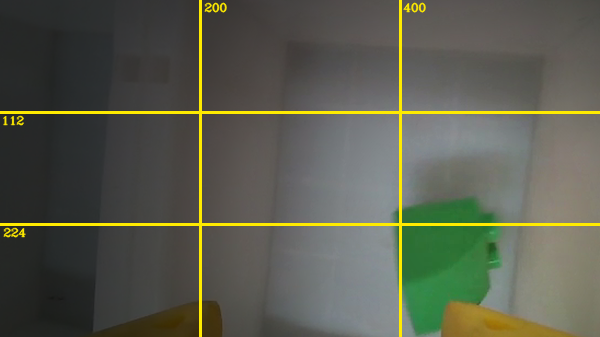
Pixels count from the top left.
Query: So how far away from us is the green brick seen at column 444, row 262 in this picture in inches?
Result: Around 5.4 inches.
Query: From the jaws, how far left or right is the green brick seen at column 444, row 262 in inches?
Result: Right by 1.4 inches.
